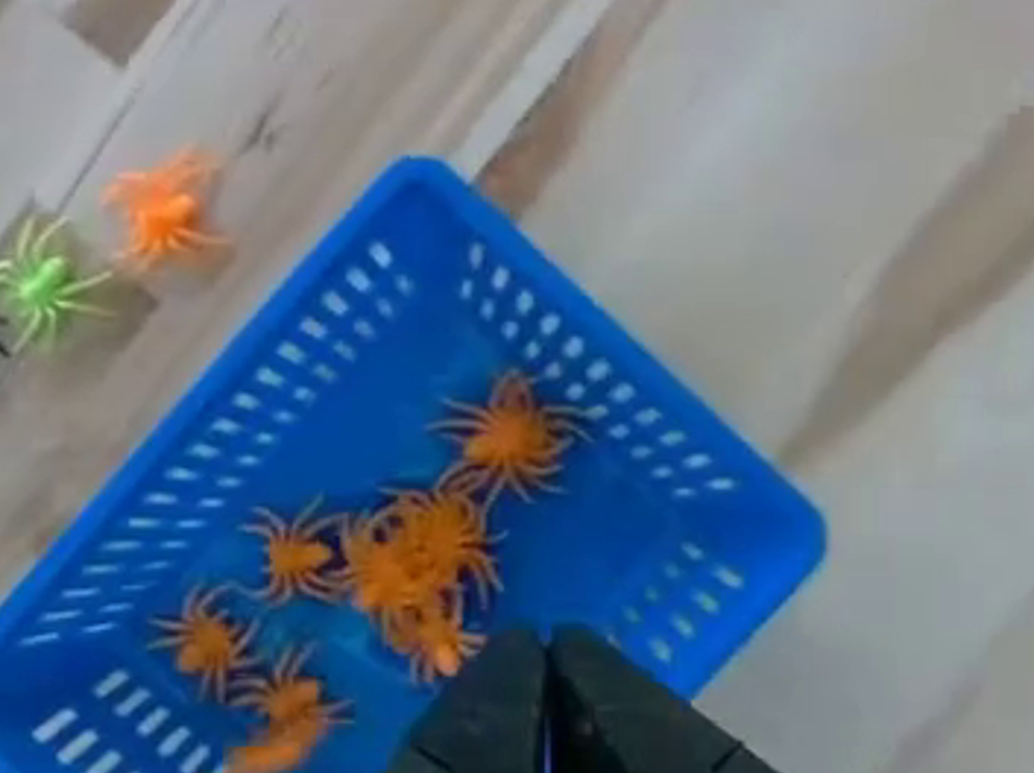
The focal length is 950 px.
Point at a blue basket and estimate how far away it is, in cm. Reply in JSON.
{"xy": [669, 549], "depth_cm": 23.6}
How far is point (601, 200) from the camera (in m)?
0.237
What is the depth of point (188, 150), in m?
0.240
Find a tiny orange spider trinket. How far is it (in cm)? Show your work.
Location: (511, 431)
Endpoints: (474, 487), (532, 389)
Apparent size = √((532 - 474)² + (487 - 389)²) = 114 px
Actual size ≈ 2.8 cm
Depth = focal length · actual size / apparent size = 950 · 2.8 / 114 = 23.3 cm
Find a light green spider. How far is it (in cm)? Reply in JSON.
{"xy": [30, 282], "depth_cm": 24.3}
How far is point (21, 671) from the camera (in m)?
0.206
